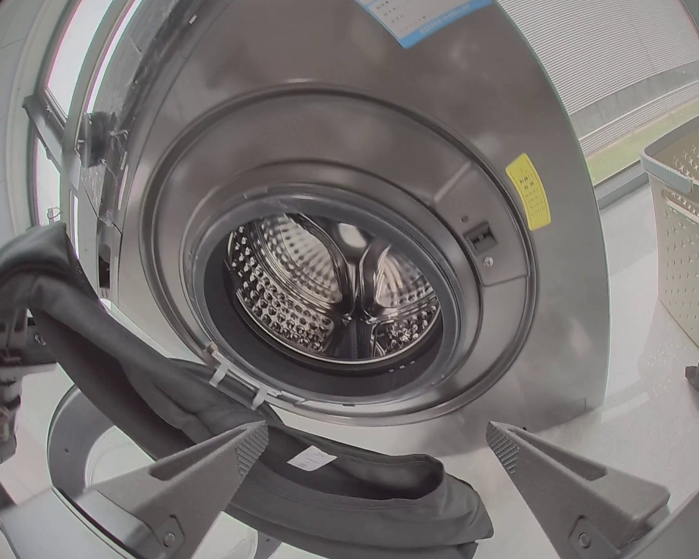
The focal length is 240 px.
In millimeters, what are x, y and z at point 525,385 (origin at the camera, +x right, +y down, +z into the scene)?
(232, 137, 242)

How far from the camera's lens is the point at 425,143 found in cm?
13.8

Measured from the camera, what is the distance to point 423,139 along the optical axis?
0.137 m

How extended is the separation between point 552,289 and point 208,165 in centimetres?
31.4

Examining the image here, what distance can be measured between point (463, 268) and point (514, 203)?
66mm

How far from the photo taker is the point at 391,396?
31.0 cm

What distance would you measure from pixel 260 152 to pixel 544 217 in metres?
0.215

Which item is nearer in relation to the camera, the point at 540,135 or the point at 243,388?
the point at 540,135

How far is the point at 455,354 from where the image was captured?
9.39 inches

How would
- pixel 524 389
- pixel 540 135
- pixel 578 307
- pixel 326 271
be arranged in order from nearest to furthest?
pixel 540 135 → pixel 578 307 → pixel 524 389 → pixel 326 271

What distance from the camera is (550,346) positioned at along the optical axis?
20.0 cm

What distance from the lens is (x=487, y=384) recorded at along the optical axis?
0.254 meters

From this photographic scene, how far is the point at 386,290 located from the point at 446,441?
0.364 metres

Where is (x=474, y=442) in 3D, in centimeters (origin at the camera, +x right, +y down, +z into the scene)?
(24.8, 32.5, 36.6)

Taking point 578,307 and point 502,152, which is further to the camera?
point 578,307

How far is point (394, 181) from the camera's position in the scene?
161 mm

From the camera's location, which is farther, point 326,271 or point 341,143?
point 326,271

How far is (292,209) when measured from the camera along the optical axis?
18.3 centimetres

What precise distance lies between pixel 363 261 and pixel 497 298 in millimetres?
361

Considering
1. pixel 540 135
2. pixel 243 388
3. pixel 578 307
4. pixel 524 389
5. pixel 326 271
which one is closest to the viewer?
pixel 540 135

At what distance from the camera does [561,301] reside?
170 mm

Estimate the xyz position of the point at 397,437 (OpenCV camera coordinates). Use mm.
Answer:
(89, 307, 390)

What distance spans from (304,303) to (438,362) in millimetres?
410
